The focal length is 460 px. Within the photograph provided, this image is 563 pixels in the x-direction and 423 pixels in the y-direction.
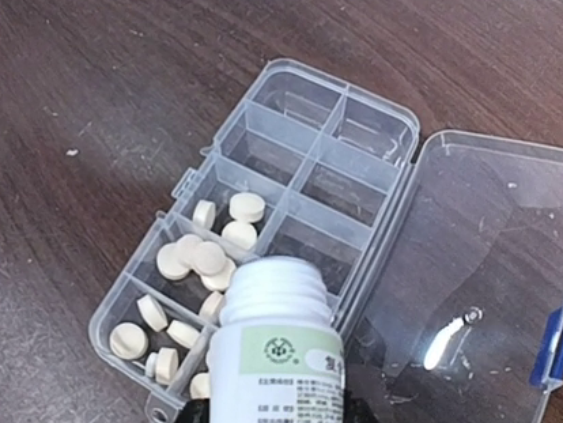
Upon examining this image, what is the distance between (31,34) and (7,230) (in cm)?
11.0

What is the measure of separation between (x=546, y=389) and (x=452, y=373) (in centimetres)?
3.9

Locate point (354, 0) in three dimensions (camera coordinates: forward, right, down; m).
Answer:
(0.215, 0.038, -0.106)

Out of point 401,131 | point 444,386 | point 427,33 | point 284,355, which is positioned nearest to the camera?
point 284,355

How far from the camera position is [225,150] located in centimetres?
16.3

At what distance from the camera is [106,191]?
0.169 m

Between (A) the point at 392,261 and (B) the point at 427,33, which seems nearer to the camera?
(A) the point at 392,261

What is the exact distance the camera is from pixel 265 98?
17.6cm

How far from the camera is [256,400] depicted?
0.078 m

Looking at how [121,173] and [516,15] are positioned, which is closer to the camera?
[121,173]

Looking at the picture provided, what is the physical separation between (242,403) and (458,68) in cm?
18.1

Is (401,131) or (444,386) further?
(401,131)

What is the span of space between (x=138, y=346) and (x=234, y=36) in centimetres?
14.2

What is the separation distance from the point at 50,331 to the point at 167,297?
0.047 metres

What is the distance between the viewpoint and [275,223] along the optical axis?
0.502 ft

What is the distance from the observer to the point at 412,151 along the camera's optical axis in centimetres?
16.4

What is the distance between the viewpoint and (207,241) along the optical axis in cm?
15.1

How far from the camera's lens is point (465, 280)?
0.519ft

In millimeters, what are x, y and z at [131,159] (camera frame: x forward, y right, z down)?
(175, -59, -20)

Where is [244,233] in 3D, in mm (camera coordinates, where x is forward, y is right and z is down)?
(157, -13, 7)

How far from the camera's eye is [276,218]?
6.00 inches

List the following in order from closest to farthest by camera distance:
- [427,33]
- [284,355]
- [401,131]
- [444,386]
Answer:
[284,355] → [444,386] → [401,131] → [427,33]

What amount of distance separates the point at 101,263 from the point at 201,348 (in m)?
0.051
